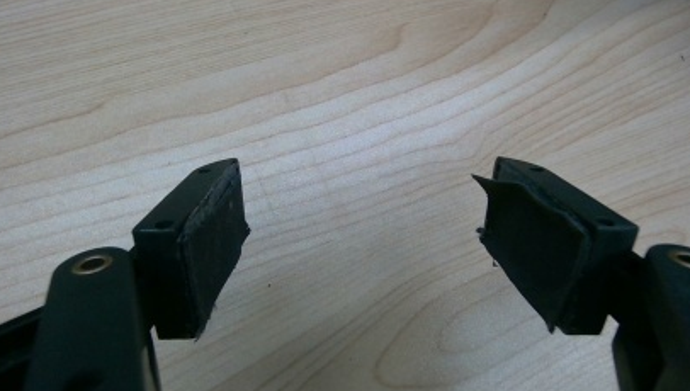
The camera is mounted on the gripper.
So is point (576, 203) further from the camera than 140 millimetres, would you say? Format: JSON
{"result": false}
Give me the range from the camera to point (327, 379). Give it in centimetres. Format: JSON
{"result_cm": 10.9}
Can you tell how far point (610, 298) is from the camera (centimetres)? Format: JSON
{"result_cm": 7.2}
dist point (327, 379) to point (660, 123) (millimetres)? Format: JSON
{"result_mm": 174}
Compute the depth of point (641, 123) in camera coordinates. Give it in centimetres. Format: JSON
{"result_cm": 16.0}
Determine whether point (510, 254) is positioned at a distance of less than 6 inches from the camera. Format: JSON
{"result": true}
